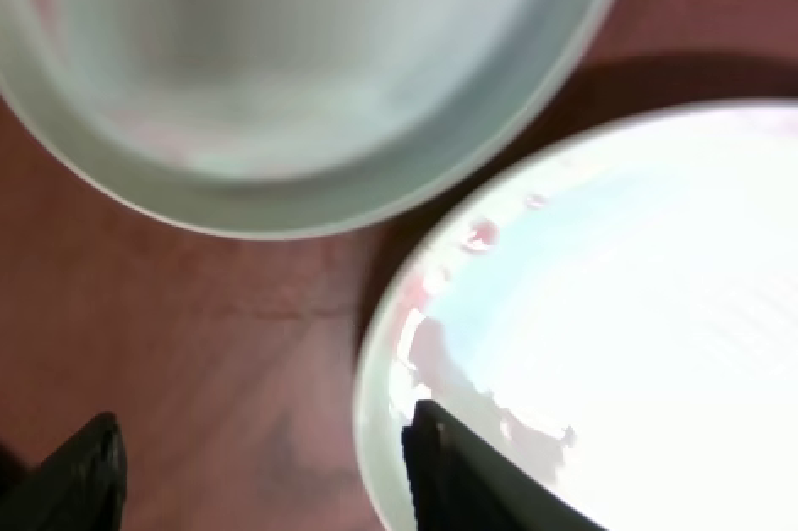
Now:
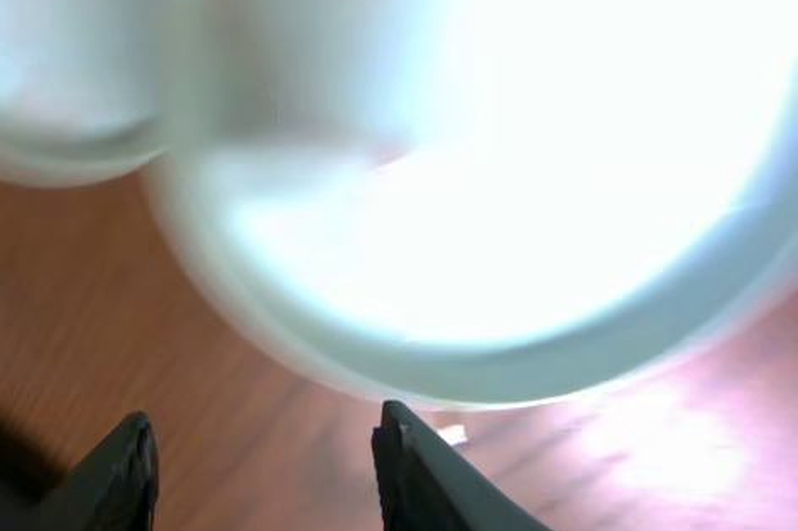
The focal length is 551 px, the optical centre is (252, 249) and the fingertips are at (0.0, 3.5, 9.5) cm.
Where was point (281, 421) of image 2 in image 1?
[237, 411]
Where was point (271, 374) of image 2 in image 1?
[226, 365]
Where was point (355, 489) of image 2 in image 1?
[312, 479]
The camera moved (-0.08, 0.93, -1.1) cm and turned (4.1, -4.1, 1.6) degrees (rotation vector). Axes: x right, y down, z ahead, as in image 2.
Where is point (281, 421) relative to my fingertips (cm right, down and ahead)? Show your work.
In image 1: (237, 411)
Lens distortion: small
Without the rotation = (237, 411) rotated by (-4.1, 4.1, -1.6) degrees = (282, 455)
Shift in y = 455 − 421 = 34 px
Pixels from centre = 455 − 249 = 206 px
Depth = (focal length × move down − pixels from centre × move ahead) / shift = (551 × 0.93 − 206 × (-1.1)) / 34 = (512.43 − (-226.6)) / 34 = 739.03 / 34 = 21.7 cm
Right of the camera = (x − centre x) × depth / focal length = (281 − 252) × 21.7 / 551 = 1.1 cm
Down from the camera = (y − centre y) × depth / focal length = (421 − 249) × 21.7 / 551 = 6.8 cm
From the fingertips = (right, down, depth) − fingertips = (1.1, 6.8, 21.7) − (0.0, 3.5, 9.5) = (1.1, 3.3, 12.2) cm
Between the fingers? no
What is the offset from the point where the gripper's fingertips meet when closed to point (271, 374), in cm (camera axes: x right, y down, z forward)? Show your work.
In image 1: (226, 365)
Lens distortion: small
Without the rotation = (226, 365) rotated by (-4.1, 4.1, -1.6) degrees = (269, 407)
Shift in y = 407 − 374 = 33 px
Pixels from centre = 407 − 249 = 158 px
Depth = (focal length × move down − pixels from centre × move ahead) / shift = (551 × 0.93 − 158 × (-1.1)) / 33 = (512.43 − (-173.8)) / 33 = 686.23 / 33 = 20.8 cm
Right of the camera = (x − centre x) × depth / focal length = (271 − 252) × 20.8 / 551 = 0.7 cm
Down from the camera = (y − centre y) × depth / focal length = (374 − 249) × 20.8 / 551 = 4.7 cm
From the fingertips = (right, down, depth) − fingertips = (0.7, 4.7, 20.8) − (0.0, 3.5, 9.5) = (0.7, 1.2, 11.3) cm
Between the fingers? no
